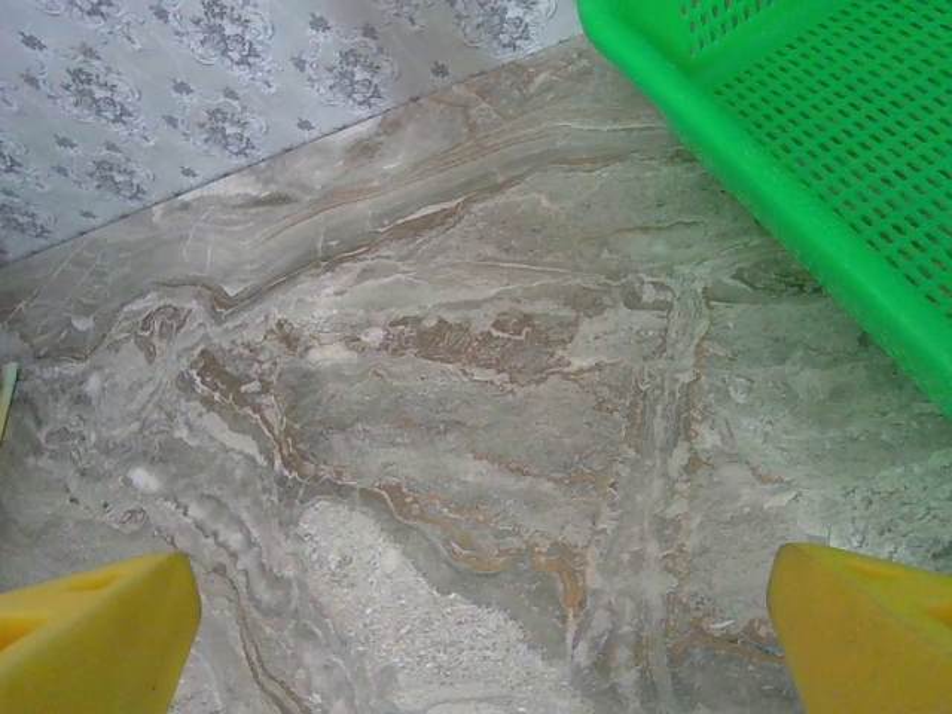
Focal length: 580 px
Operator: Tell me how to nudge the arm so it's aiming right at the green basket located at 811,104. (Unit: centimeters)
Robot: right by 17.9, then up by 6.3
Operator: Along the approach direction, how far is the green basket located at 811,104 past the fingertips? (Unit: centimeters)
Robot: 26.7
